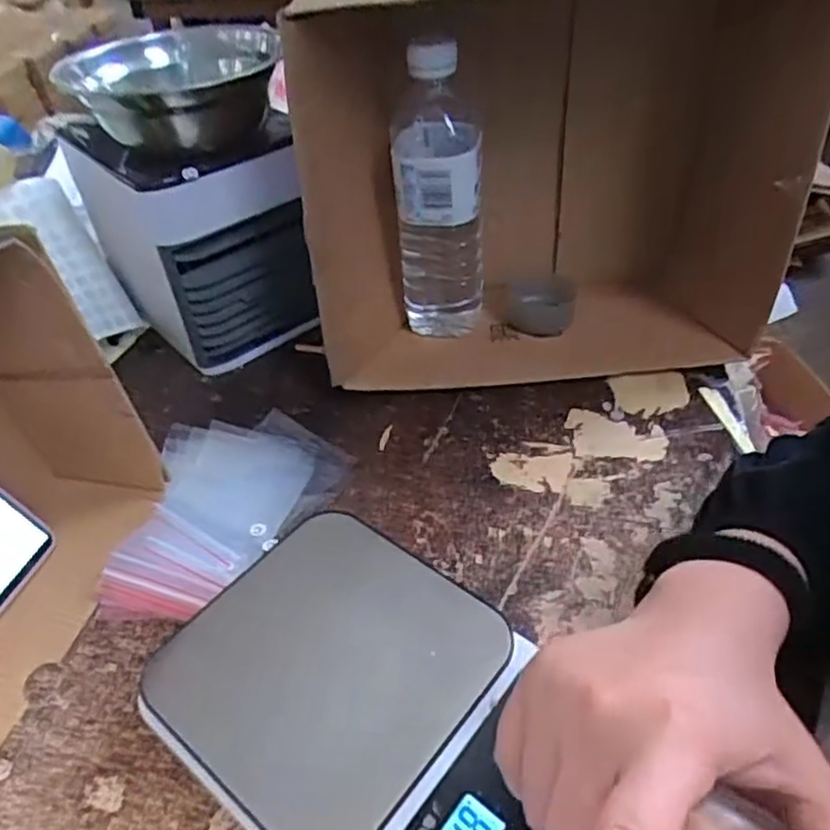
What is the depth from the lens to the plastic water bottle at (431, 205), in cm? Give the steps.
Edge pixels: (435, 36), (441, 338)
Physical span across the view: about 22.2 cm
Span in pixels = sqrt((441 - 435)^2 + (338 - 36)^2) = 302 px
Focal length: about 690 px
Distance from the camera = focal length * physical span / span in pixels = 690 * 22.2 / 302 = 50.7 cm
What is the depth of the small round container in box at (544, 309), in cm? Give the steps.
Edge pixels: (504, 306), (574, 306)
Physical span across the view: about 5.8 cm
Span in pixels = 574 - 504 = 70 px
Distance from the camera = focal length * physical span / span in pixels = 690 * 5.8 / 70 = 57.2 cm
